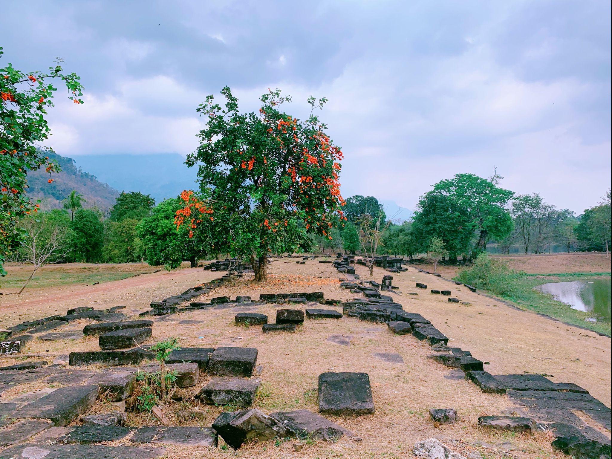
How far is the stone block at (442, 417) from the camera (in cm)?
358.8
